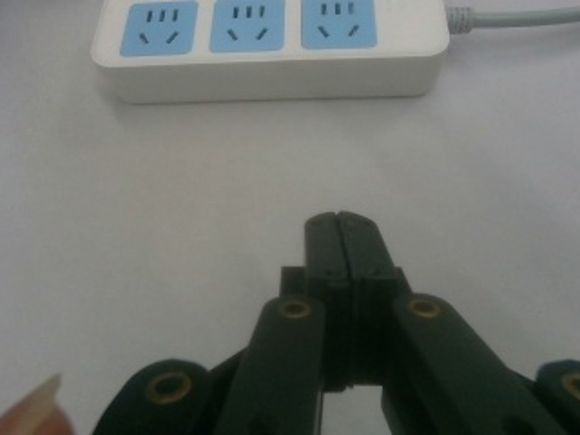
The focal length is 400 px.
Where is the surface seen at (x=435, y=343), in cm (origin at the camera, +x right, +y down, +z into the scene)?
(2.3, 2.0, 6.2)

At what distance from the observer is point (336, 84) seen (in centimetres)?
18.9

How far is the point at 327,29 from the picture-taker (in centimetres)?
18.0

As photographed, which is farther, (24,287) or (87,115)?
(87,115)

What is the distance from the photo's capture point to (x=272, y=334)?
0.214 feet

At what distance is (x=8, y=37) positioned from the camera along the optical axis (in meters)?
0.23

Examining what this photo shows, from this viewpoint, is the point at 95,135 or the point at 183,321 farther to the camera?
the point at 95,135

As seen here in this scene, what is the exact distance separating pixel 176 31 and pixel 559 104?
191 mm

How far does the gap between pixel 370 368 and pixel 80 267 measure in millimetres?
147

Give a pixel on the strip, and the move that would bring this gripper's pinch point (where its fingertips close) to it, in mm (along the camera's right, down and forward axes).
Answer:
(270,55), offset (-21, -79, 65)

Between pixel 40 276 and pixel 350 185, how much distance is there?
0.14 meters

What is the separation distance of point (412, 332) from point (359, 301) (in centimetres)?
1.6

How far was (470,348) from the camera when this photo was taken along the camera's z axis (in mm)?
60

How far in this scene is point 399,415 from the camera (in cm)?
6.8

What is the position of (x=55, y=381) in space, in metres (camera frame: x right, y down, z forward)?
(-0.094, 0.066, 0.160)

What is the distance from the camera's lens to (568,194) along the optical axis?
17.4cm

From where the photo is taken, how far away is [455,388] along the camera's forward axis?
0.05 metres
